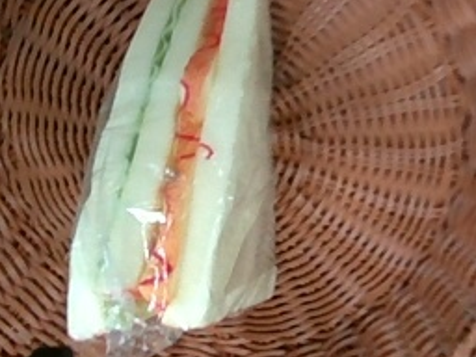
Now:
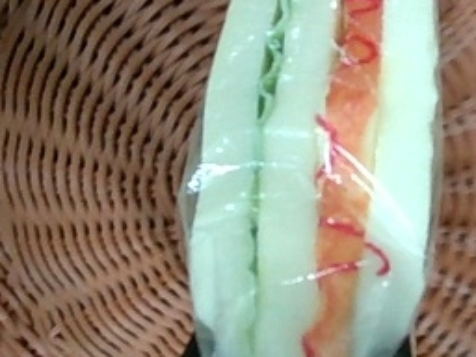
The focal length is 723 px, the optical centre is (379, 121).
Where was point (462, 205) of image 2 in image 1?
[343, 131]
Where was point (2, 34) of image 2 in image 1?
[9, 42]
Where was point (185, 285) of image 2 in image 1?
hidden
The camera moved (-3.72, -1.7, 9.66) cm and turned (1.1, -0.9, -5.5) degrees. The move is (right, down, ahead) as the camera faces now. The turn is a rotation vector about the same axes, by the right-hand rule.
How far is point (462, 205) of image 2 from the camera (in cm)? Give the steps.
In image 1: (343, 131)
Lens distortion: small
With the camera's turn undone = (343, 131) rotated by (-1.1, 0.9, 5.5) degrees = (353, 142)
Shift in x = 353 - 462 = -109 px
Pixels from centre = 353 - 379 = -26 px
Depth = (focal length × move right - pixels from centre × move ahead) / shift = (723 × (-3.72) - (-26) × 9.66) / (-109) = (-2689.56 - (-251.16)) / (-109) = -2438.4 / (-109) = 22.4 cm
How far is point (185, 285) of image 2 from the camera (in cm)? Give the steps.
In image 1: hidden, so can't triangulate
Estimated depth ≈ 24.1 cm
